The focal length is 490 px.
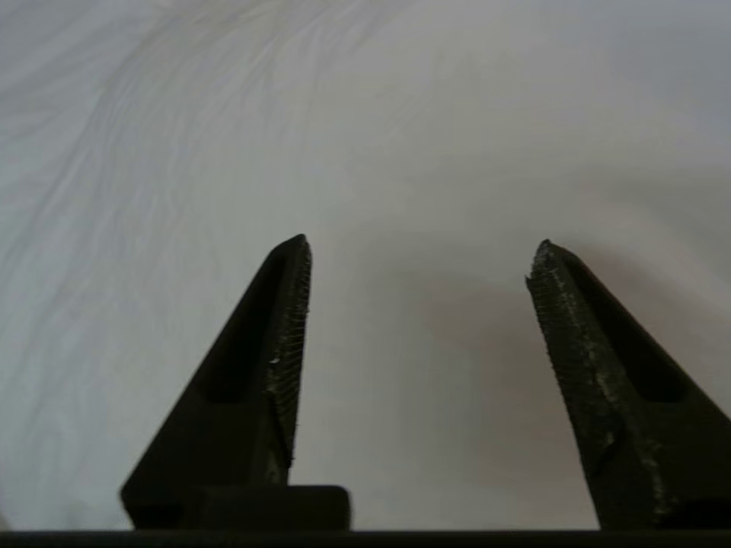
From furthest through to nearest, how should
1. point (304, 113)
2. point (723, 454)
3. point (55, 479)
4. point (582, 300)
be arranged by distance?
point (55, 479) > point (304, 113) > point (582, 300) > point (723, 454)

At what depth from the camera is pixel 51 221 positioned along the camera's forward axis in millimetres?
314

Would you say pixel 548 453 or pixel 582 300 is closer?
pixel 582 300

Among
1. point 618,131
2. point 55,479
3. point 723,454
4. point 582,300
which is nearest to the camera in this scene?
point 723,454

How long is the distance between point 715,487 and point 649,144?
0.102 meters

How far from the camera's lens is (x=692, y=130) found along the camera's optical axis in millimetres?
128

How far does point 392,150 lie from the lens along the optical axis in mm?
173

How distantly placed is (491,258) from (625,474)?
0.089 metres

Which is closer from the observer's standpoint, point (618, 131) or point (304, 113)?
point (618, 131)

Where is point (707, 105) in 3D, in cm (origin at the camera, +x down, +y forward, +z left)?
(-4.5, 12.6, -9.2)

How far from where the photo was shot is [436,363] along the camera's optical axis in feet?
0.534

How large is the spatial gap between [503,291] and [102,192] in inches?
9.57

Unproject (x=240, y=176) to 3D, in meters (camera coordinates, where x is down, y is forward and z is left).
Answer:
(-0.043, 0.216, 0.055)

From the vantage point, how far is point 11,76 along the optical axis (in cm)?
57.5

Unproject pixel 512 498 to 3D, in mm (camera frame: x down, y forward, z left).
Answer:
(77, 166, -50)

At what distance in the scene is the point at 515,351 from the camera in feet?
0.500

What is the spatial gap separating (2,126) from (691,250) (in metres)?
0.637

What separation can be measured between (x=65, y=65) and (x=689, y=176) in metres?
0.636

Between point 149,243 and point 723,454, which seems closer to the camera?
point 723,454

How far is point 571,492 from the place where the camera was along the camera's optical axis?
0.530ft

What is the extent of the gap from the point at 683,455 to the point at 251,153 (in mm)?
192

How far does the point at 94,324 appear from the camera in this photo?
0.867 ft

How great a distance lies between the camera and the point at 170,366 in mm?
227
